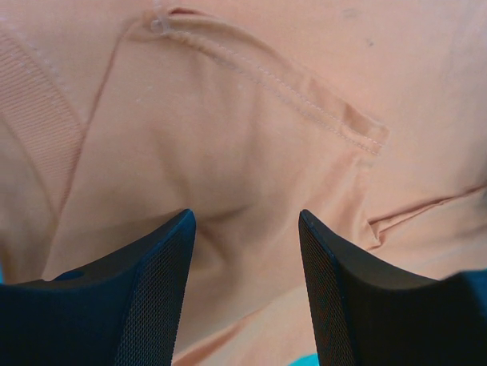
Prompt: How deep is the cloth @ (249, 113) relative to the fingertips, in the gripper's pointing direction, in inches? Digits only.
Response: 1.7

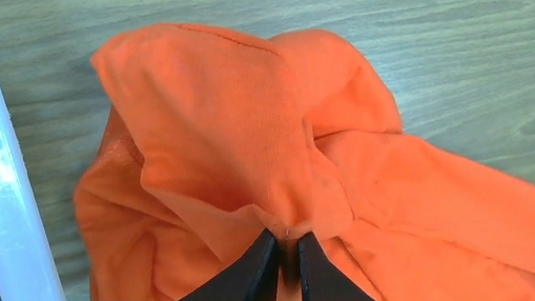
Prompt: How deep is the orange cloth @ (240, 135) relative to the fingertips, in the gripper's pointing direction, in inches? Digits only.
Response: 1.5

